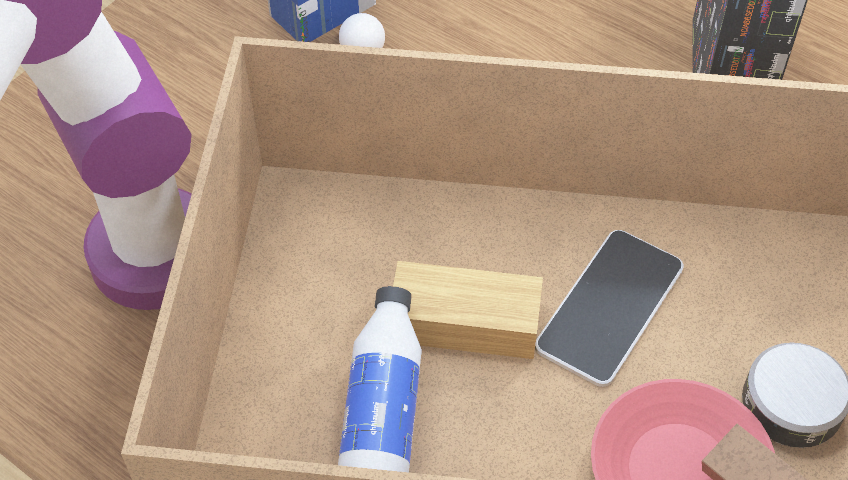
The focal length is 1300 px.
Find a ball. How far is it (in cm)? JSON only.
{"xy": [362, 31], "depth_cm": 130.7}
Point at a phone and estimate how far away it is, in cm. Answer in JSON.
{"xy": [609, 308], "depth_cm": 115.2}
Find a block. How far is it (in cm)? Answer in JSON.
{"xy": [472, 308], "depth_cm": 111.3}
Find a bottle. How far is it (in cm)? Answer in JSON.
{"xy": [382, 388], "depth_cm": 103.4}
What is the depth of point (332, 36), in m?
1.363
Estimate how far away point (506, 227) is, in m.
1.215
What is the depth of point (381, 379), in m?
1.038
